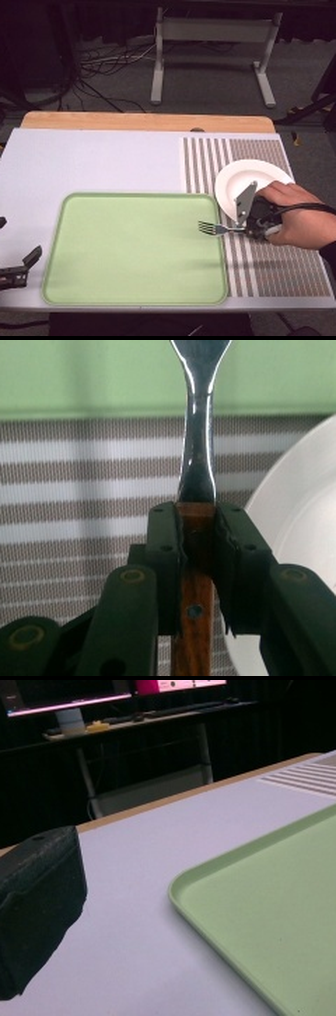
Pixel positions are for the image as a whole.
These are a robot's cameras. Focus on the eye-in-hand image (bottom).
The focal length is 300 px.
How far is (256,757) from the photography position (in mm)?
1998

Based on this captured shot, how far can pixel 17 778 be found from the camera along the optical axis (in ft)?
5.49

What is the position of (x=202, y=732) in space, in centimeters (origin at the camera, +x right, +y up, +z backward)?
(19.2, 63.5, -165.2)

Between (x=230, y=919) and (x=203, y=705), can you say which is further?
(x=203, y=705)

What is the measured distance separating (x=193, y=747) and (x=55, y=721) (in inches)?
30.77

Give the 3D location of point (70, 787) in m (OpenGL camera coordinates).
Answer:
(-0.535, 0.342, -1.791)

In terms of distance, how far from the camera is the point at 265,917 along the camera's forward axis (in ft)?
0.74

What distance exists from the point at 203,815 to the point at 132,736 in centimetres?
95.3

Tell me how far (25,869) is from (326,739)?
1.40 m

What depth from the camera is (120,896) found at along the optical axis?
0.986 feet

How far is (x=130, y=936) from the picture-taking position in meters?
0.25

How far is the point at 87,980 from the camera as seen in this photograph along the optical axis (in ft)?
0.71

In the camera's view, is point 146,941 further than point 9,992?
Yes

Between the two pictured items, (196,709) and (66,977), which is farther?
(196,709)

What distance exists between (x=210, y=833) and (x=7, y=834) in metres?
1.60

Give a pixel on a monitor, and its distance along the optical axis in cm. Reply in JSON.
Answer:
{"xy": [63, 694], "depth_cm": 152.3}

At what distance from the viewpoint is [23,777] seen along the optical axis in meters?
1.68

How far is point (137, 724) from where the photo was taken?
1.29m
